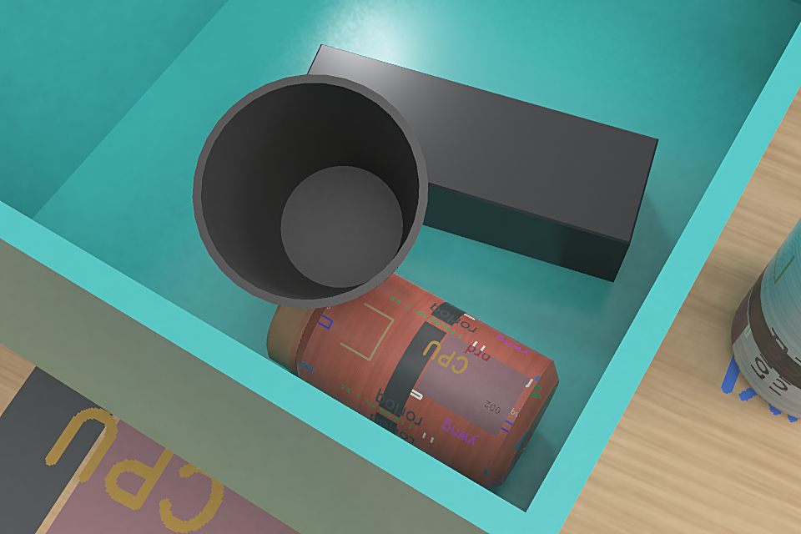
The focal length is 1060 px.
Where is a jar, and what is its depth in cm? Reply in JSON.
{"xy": [422, 374], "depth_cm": 42.1}
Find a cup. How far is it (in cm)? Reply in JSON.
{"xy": [309, 191], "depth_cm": 43.6}
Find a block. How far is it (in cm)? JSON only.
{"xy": [515, 167], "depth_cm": 49.0}
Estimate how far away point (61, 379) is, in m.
0.478
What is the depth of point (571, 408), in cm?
47.8
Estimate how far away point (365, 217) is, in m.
0.433
